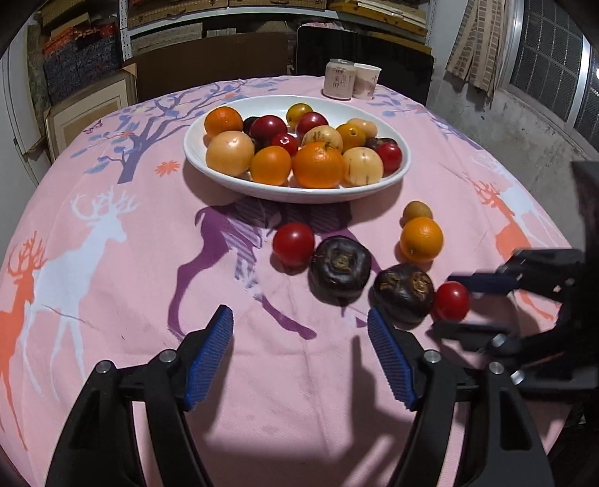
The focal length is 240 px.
Question: What's the 3D distance the can near (339, 84) to the cup near (366, 86)? Round it.
Answer: 0.08 m

Question: What's the 3D distance the point at (245, 210) to the point at (210, 187)? Round it.
Answer: 0.05 m

Question: What's the 3D distance the point at (373, 427) to the point at (290, 170)? Round it.
Answer: 0.20 m

